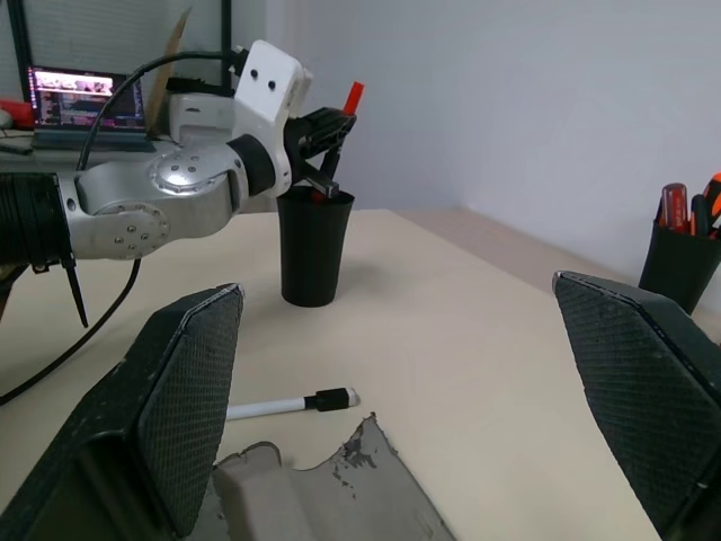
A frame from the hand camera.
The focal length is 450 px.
Depth of the spot at (x=168, y=524) from the viewer? Report lengths in millimetres. 64 millimetres
Depth of the spot at (x=670, y=203) from the viewer? Report lengths in millimetres. 526 millimetres
Depth of the spot at (x=282, y=265) from the viewer? Report lengths in millimetres. 478 millimetres
Depth of the spot at (x=50, y=229) from the viewer? Report lengths in millimetres. 283 millimetres
Depth of the spot at (x=429, y=232) from the viewer? Report lengths in millimetres. 783 millimetres
Depth of the spot at (x=288, y=515) from the viewer? Report lengths in millimetres. 244 millimetres
